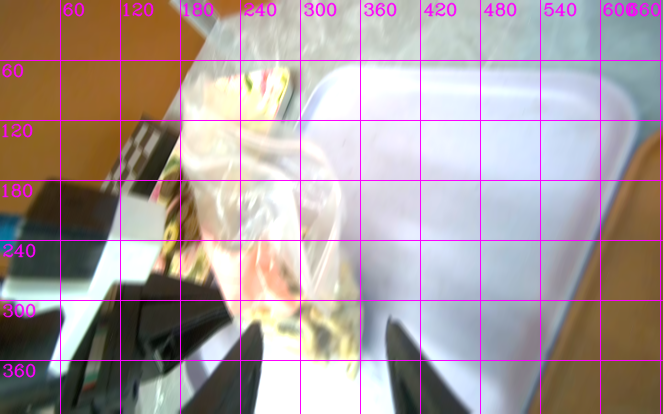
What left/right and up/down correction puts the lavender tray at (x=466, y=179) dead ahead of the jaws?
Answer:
right by 3.6 inches, then up by 1.3 inches
